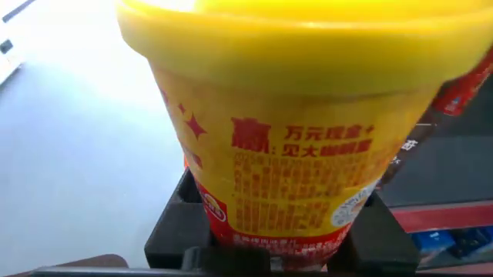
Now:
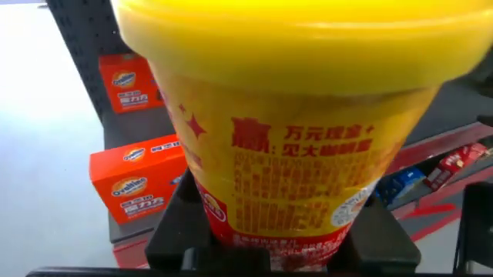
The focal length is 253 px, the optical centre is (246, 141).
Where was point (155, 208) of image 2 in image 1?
hidden
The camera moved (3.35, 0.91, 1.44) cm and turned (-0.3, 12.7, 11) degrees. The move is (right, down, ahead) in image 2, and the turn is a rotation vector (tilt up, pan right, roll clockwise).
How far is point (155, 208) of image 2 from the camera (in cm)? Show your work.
In image 1: hidden, so can't triangulate
Depth ≈ 33.2 cm
